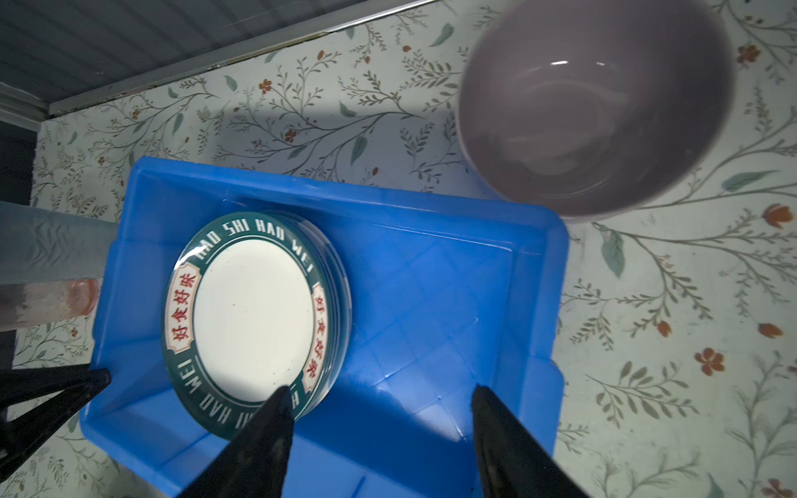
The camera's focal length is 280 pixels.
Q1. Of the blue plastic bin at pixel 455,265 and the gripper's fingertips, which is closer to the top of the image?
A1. the blue plastic bin at pixel 455,265

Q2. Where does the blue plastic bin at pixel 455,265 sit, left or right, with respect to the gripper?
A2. right

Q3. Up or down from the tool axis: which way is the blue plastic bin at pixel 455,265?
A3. down

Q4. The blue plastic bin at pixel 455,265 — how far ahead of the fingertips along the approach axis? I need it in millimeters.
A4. 155 millimeters

